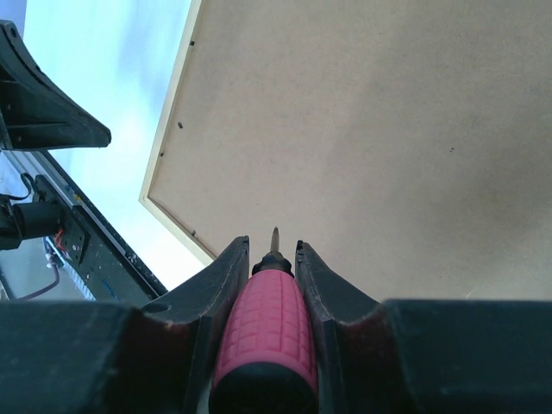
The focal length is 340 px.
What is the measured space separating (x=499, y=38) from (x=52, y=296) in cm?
79.4

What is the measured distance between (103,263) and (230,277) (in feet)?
1.693

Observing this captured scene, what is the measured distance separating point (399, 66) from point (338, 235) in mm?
139

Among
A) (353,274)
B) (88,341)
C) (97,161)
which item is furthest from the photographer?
(97,161)

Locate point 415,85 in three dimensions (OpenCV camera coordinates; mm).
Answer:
(99, -87, 240)

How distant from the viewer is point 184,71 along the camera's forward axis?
14.82 inches

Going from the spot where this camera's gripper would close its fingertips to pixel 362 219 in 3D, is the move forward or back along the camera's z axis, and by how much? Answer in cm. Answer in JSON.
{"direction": "forward", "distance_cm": 12.3}

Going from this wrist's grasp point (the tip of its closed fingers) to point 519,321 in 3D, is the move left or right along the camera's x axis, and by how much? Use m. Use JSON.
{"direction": "right", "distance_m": 0.027}

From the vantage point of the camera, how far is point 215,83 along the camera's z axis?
35.2cm

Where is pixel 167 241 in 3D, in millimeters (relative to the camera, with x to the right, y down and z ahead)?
(-141, 44, 434)

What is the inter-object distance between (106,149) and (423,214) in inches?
17.54

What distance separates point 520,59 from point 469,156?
0.208ft

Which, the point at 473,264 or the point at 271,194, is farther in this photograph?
the point at 271,194

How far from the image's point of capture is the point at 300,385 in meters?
0.068

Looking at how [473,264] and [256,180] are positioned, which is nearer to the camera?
[473,264]

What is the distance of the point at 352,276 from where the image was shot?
0.930 ft

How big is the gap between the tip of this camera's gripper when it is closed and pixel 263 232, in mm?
185

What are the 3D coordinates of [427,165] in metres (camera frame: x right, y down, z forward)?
(0.107, -0.030, 0.241)

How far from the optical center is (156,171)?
1.397 feet

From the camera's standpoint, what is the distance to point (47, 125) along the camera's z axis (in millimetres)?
308

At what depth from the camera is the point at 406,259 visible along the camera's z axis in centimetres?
25.6

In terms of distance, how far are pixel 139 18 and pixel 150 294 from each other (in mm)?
364

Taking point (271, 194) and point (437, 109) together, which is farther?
point (271, 194)

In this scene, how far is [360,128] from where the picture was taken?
0.266 m

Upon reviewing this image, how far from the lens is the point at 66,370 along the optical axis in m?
0.030

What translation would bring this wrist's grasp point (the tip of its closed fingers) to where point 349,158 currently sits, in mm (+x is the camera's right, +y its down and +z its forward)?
(62, -57, 125)

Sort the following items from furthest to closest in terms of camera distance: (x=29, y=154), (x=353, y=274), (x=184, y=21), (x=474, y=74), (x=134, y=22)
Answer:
(x=29, y=154) → (x=134, y=22) → (x=184, y=21) → (x=353, y=274) → (x=474, y=74)
